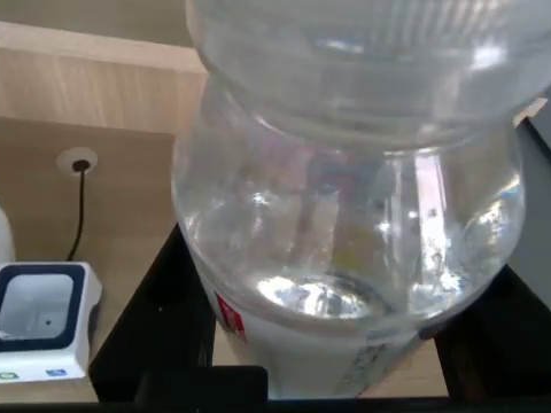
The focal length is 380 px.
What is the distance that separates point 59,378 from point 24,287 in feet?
0.338

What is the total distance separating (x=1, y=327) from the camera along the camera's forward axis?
0.374 m

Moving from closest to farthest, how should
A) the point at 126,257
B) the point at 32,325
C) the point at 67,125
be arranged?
the point at 32,325
the point at 126,257
the point at 67,125

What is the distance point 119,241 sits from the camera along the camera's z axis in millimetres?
514

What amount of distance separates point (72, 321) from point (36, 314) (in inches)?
1.43

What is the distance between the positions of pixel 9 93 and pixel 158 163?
22.4cm

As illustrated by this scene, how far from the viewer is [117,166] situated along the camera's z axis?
1.913 ft

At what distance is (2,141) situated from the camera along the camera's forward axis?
0.560 meters

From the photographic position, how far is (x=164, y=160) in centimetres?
60.5

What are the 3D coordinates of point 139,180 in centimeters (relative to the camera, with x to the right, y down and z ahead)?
(-20.8, -3.9, 57.7)

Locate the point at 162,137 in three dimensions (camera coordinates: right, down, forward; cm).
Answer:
(-18.7, -11.5, 62.5)

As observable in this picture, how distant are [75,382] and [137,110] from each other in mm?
369

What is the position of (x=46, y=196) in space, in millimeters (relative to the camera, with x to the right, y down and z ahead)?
(-322, -14, 530)

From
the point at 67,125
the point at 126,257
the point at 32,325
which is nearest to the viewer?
the point at 32,325

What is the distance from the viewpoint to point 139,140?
2.025ft

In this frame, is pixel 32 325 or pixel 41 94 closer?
pixel 32 325

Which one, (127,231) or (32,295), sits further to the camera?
(127,231)

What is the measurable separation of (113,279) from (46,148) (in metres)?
0.251

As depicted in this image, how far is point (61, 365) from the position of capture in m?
0.379

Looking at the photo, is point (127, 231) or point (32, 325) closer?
point (32, 325)

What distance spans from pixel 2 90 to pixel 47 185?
0.480 ft

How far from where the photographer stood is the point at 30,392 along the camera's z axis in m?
0.393

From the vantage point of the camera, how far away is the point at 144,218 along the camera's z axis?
21.34 inches
